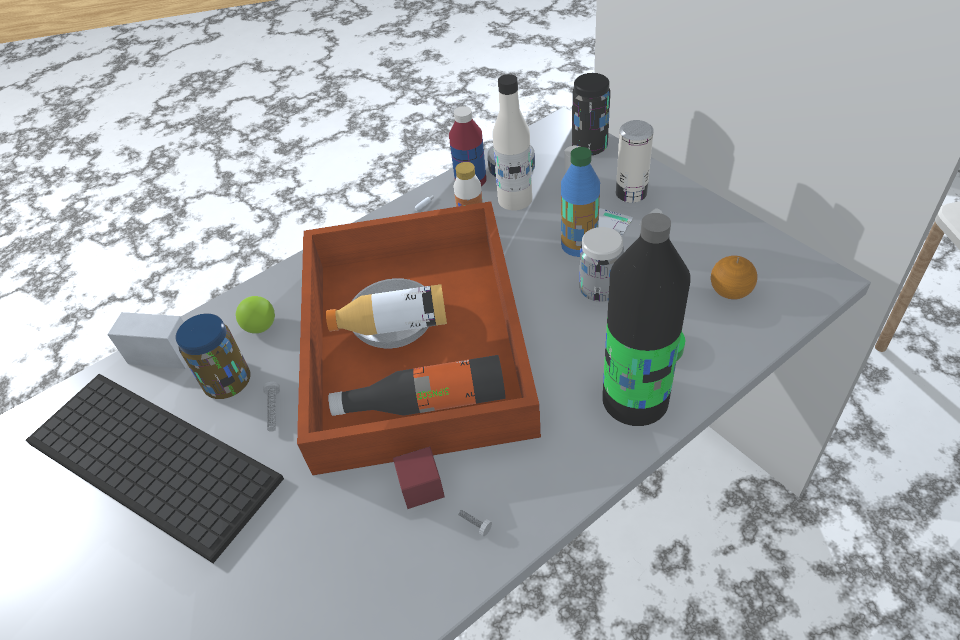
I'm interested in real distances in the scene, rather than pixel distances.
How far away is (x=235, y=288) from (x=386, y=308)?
1.087 ft

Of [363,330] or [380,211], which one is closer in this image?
[363,330]

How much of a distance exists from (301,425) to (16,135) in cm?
279.5

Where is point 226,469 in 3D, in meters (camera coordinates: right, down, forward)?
(-0.327, 0.193, 0.966)

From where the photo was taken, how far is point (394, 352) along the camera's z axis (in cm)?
109.2

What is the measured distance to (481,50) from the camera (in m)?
3.154

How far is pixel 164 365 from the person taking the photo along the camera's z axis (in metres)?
1.110

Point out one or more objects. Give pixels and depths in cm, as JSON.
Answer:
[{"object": "bolt", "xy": [271, 403], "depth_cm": 103.2}]

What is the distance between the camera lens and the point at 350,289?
118.7 cm

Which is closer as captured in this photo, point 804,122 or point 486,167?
point 804,122

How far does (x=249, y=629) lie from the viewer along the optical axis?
0.843 m

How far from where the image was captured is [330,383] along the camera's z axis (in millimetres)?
1064

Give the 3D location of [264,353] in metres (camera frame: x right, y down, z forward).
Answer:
(-0.321, 0.050, 1.116)

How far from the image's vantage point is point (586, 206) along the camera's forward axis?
3.676ft

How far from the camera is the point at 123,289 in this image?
2.353 m

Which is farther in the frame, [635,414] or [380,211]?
[380,211]

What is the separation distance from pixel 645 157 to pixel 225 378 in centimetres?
72.4

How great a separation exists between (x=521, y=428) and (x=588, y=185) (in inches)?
14.97
